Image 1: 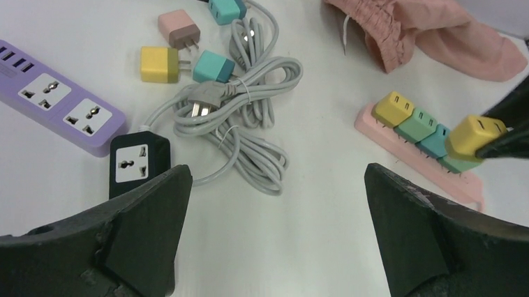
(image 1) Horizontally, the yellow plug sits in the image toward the right.
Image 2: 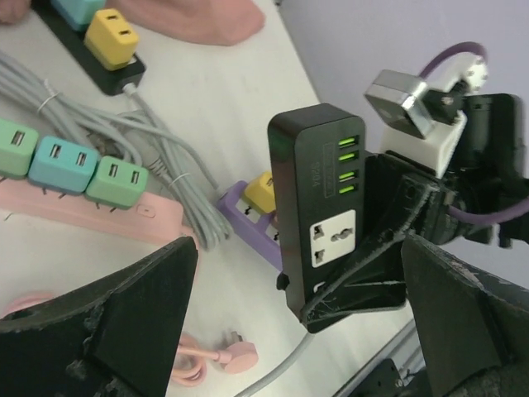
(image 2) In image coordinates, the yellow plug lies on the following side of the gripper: left.
